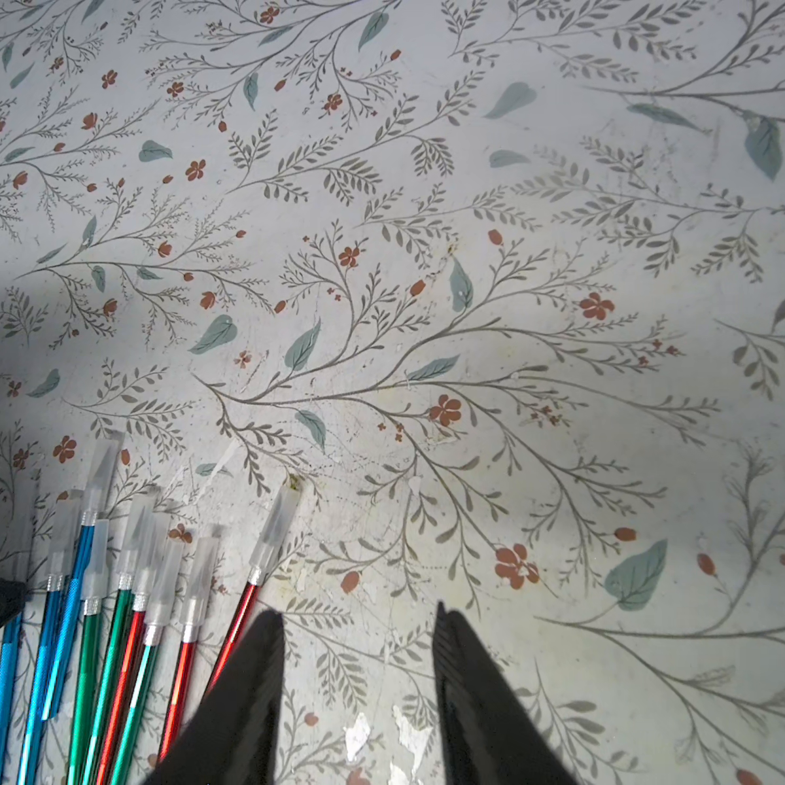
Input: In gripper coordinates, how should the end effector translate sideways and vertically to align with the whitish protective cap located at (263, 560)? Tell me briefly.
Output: Move the gripper 5.2 centimeters left and 8.7 centimeters down.
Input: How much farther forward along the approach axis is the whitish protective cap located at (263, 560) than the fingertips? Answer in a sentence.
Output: Along the gripper's pointing direction, the whitish protective cap located at (263, 560) lies ahead of the fingertips by 10.1 centimeters.
